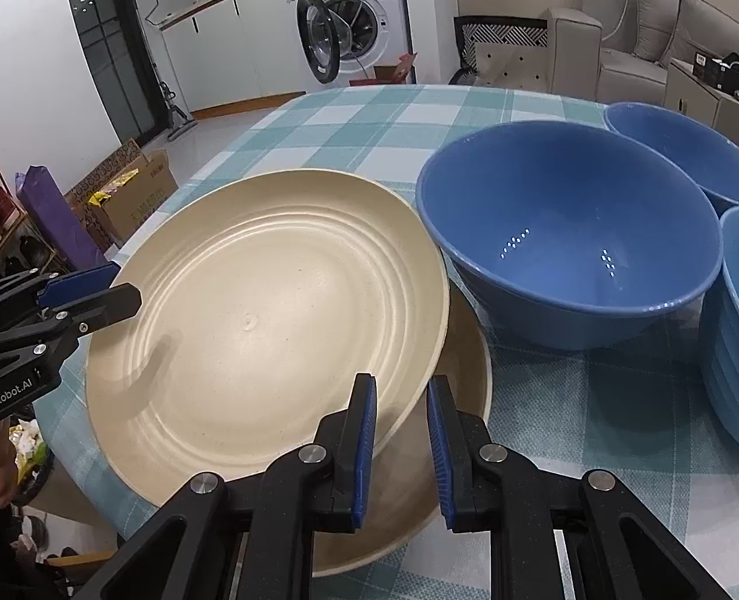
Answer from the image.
the surface at (374, 133) compared to the surface at (242, 347), nearer: The surface at (242, 347).
more distant: the surface at (196, 280) or the surface at (389, 413): The surface at (196, 280).
measured depth of the surface at (635, 441): 142 mm.
